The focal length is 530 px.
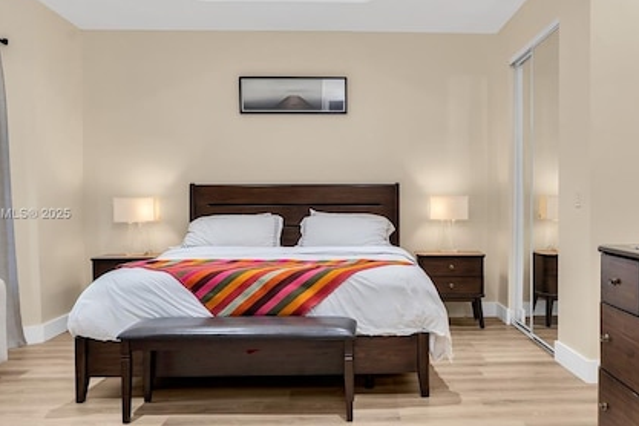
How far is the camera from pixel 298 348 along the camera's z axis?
9.15 feet

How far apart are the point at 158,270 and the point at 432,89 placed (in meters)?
3.05

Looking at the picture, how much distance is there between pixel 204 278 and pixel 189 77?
2.57 meters

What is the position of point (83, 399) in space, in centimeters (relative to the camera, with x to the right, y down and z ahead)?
(-130, 103, 306)

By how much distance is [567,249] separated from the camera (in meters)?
3.36

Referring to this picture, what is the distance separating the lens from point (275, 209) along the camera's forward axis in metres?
4.94

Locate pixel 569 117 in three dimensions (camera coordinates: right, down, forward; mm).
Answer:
(1635, -627, 3351)

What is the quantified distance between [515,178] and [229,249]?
8.16 ft

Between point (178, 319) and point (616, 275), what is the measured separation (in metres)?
2.14

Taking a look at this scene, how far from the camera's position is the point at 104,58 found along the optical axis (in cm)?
511

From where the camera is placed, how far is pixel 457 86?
4951 mm

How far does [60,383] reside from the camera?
3386mm

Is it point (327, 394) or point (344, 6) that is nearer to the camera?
point (327, 394)

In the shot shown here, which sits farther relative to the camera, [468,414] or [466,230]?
[466,230]

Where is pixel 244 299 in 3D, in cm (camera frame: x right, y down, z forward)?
(-43, 50, 311)

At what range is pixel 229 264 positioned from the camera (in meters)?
3.41

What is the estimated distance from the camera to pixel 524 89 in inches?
171

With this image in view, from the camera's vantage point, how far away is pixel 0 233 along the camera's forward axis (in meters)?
4.15

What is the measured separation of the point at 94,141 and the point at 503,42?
12.7ft

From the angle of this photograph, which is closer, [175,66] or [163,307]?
[163,307]

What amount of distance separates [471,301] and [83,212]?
12.0ft
